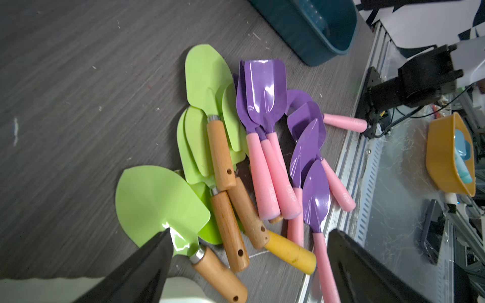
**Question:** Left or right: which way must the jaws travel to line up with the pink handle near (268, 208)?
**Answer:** right

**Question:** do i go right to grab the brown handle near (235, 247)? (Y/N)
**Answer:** N

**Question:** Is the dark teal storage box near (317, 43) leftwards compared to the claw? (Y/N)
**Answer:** N

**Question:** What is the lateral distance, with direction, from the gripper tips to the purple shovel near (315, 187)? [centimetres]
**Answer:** Should be 11.8 cm right.

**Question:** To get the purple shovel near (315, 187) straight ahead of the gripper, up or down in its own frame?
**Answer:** Go down.

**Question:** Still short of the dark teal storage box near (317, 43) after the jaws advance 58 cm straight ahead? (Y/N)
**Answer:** N

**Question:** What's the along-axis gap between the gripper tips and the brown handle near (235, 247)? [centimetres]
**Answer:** 5.2 cm or so.

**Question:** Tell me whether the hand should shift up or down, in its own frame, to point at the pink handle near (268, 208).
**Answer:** It's down in the gripper's frame.

